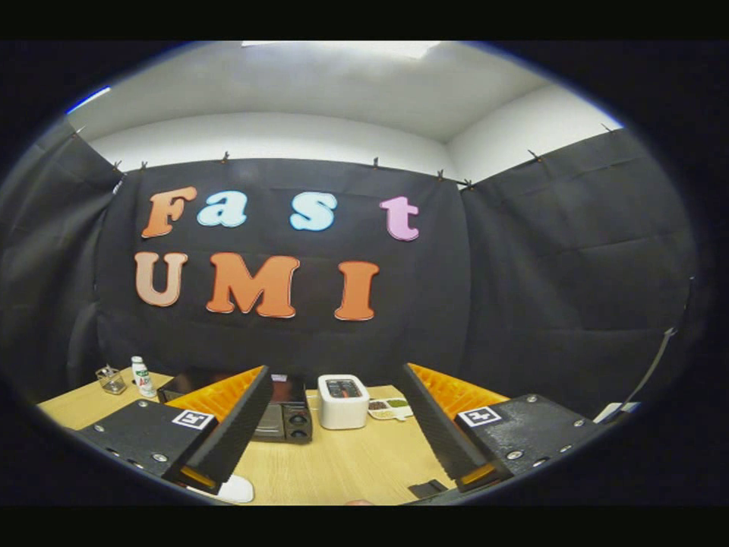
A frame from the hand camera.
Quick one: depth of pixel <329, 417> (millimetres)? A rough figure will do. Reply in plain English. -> The camera is 549 mm from pixel <329, 417>.
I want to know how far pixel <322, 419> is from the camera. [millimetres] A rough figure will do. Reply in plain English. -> Roughly 569 mm from the viewpoint.
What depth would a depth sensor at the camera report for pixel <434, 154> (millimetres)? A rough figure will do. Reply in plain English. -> The camera is 1687 mm from pixel <434, 154>.
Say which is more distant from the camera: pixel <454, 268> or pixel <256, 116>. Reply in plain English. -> The farther one is pixel <256, 116>.
